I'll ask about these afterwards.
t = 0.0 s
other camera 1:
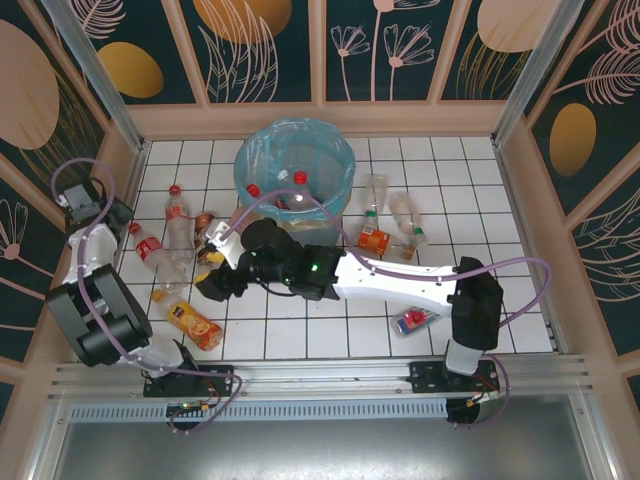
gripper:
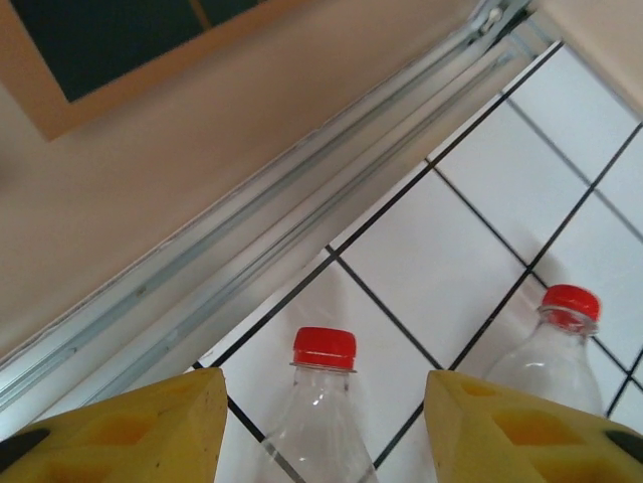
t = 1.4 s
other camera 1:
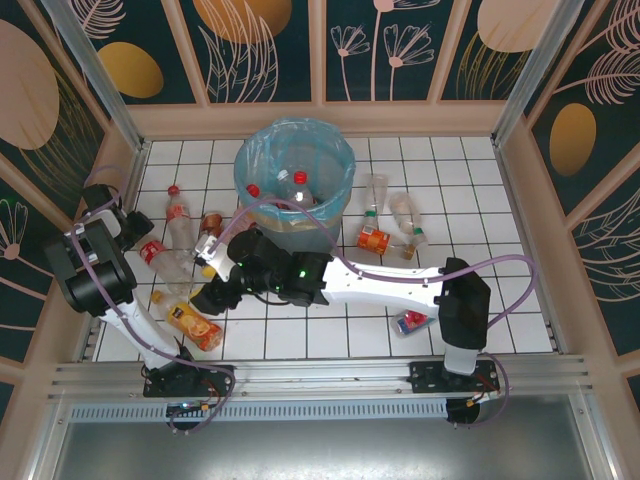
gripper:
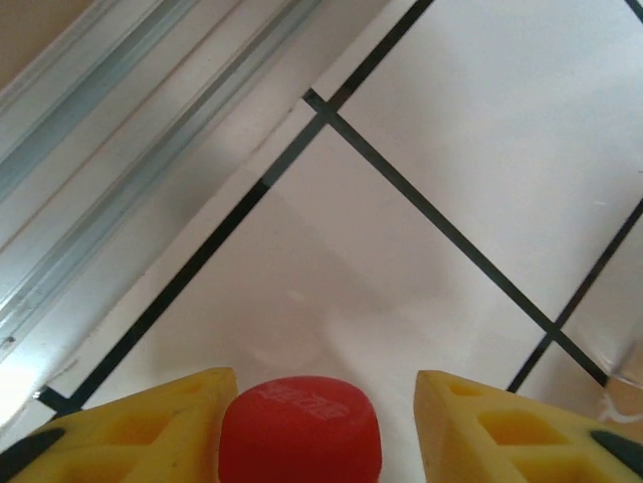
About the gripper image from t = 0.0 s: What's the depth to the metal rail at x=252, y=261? It's roughly 233 millimetres from the lens.
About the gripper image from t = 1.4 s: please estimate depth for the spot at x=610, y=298 133 millimetres from the camera.
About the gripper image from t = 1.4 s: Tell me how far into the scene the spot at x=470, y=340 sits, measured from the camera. Roughly 122 millimetres.
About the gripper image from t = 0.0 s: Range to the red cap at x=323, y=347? It's roughly 183 millimetres from the lens.
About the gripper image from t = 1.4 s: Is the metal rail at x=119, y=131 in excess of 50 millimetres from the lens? yes
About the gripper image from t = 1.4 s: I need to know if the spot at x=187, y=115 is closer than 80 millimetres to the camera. no
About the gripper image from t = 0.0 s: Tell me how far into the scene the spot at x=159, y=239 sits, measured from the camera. It's roughly 229 millimetres from the lens.
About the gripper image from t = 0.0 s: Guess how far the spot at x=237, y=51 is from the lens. About 155 millimetres.
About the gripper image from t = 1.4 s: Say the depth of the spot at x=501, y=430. Estimated at 71 millimetres.
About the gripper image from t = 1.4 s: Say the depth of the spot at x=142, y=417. I'd estimate 71 millimetres.
